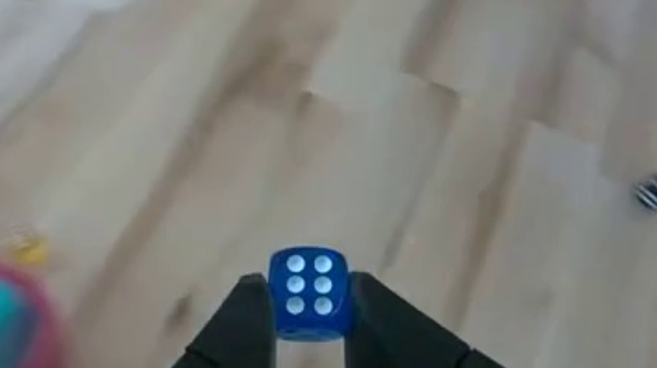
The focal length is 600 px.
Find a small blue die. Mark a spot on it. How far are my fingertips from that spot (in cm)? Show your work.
Where the fingertips would meet: pixel (312, 297), depth ~ 11.0 cm
Small blue die: pixel (306, 291), depth ~ 10.1 cm
Ahead = object depth - fingertip depth = 10.1 - 11.0 = -0.9 cm
Right of the fingertips ~ -0.2 cm
Down from the fingertips ~ -0.2 cm
Total distance = sqrt(ahead**2 + right**2 + down**2) = sqrt((-0.9)**2 + (-0.2)**2 + (-0.2)**2) = 0.9 cm
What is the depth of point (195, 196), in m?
0.327
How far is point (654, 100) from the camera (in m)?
0.370
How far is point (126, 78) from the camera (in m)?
0.364
